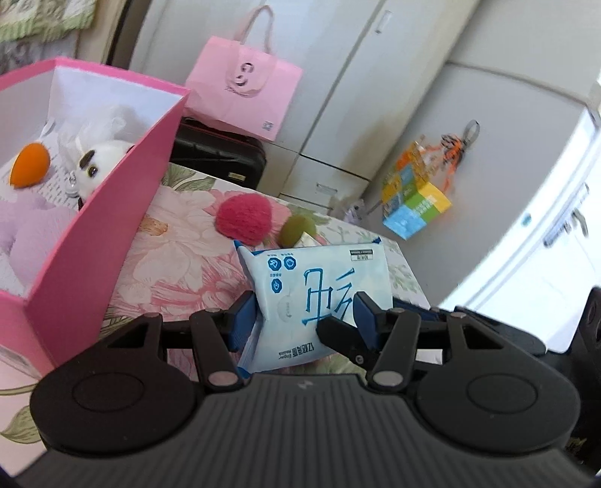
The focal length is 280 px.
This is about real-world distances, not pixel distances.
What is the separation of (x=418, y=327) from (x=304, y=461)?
69mm

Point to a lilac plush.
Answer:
(33,233)

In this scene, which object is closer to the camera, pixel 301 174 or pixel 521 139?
pixel 521 139

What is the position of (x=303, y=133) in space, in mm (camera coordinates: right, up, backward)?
(10, 401, -965)

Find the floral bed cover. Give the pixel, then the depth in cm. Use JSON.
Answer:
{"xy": [176, 256], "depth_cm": 23.6}

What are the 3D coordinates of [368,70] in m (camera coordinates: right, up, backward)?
(0.237, 0.605, -0.830)

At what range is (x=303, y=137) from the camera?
977 millimetres

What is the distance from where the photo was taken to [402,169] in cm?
83.8

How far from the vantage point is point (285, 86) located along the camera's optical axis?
73.8 cm

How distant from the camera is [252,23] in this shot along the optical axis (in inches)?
26.14

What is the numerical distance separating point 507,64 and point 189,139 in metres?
1.02

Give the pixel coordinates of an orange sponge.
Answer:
(29, 165)

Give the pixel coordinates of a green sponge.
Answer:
[297, 229]

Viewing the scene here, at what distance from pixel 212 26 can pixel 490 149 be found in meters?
0.91

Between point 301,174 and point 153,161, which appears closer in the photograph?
point 153,161

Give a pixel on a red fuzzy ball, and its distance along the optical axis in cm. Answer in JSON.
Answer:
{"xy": [244, 216], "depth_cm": 27.7}

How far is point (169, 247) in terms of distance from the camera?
0.24 metres

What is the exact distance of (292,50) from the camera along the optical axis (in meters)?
0.75

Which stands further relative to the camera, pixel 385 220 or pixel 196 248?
pixel 385 220

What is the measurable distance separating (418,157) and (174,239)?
759mm

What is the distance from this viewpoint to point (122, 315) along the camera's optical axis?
17.0cm

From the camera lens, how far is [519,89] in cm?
52.7

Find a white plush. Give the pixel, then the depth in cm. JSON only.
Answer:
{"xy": [97, 165], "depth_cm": 16.9}
